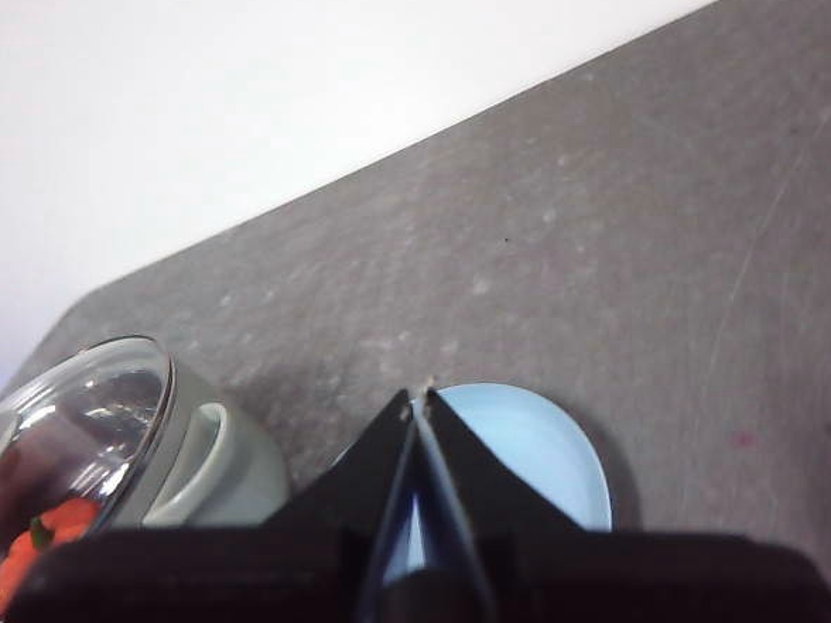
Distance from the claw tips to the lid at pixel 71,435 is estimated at four hundred thirteen millimetres.
